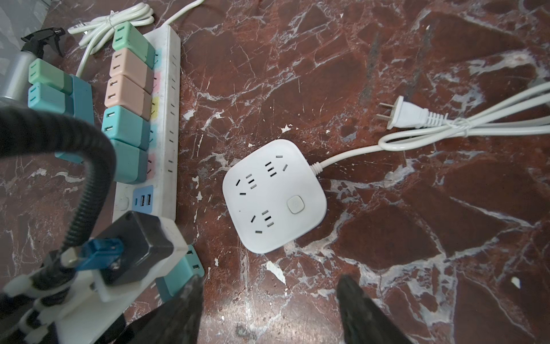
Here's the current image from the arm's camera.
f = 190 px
Scanning the image from right to left, is the white rounded-square socket block near column 273, row 176 passed before the teal charger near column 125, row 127? Answer: yes
If this photo were rotated a quarter turn clockwise, would the white rounded-square socket block near column 273, row 176 end up above or below the teal plug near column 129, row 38? Answer: below
If you guide a person sharing the camera's view toward the teal plug by clock directions, with 12 straight ahead, is it closer to 9 o'clock or 3 o'clock? Answer: 9 o'clock
Should the gripper head left in the camera's view if it wants to get sideways closer to the teal charger? Answer: yes
Pushing a blind up over this picture from the bottom, which disappears first: the teal plug or the white rounded-square socket block near column 273, row 176? Answer: the white rounded-square socket block
